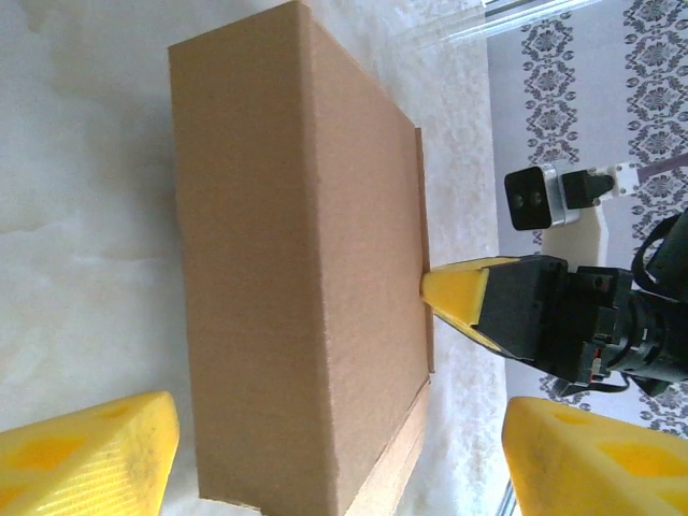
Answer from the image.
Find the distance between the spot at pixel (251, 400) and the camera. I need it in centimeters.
Depth: 12.8 centimeters.
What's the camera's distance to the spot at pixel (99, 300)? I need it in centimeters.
The depth is 14.3 centimeters.
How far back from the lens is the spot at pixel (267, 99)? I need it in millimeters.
About 120 millimeters.
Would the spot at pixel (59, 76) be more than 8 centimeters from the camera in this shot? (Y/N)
Y
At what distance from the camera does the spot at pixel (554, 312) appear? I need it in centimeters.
It's roughly 24.3 centimeters from the lens.
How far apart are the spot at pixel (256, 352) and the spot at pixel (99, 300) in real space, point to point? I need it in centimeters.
About 6.0 centimeters, straight-line.
